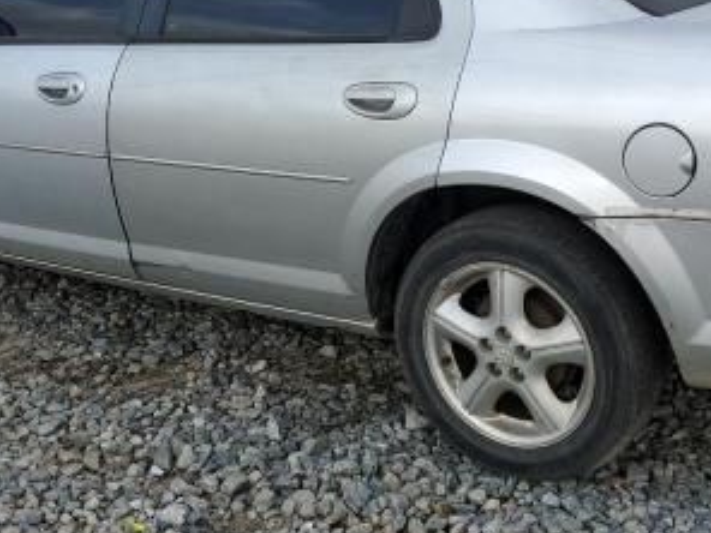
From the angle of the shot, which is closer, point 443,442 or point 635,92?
point 635,92

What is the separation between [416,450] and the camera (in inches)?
135

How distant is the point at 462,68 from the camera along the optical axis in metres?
2.94

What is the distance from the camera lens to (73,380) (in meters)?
4.02

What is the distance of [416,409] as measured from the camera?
143 inches

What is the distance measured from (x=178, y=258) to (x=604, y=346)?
1337 millimetres

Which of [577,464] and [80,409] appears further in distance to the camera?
[80,409]

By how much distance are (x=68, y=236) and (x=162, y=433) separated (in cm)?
70

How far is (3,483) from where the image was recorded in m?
3.46

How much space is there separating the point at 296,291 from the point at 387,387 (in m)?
0.52

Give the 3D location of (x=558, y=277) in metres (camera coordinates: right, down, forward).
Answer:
(0.47, 0.02, 2.88)

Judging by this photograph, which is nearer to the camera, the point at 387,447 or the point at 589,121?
the point at 589,121

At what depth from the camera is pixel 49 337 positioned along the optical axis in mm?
4333

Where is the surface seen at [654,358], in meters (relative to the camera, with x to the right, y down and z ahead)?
(0.69, 0.21, 2.92)

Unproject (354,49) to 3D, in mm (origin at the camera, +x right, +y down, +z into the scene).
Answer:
(-3, -551, 3152)

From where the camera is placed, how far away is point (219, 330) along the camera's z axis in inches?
167

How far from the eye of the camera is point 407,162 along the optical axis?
303cm

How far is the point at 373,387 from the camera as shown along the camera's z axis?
3796 millimetres

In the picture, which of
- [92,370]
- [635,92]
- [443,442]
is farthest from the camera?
[92,370]

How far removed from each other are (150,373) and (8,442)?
51 cm

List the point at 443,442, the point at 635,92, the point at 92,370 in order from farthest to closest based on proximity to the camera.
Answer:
the point at 92,370 → the point at 443,442 → the point at 635,92

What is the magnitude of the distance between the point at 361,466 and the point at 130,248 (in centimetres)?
97

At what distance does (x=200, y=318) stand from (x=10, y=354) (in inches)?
24.8
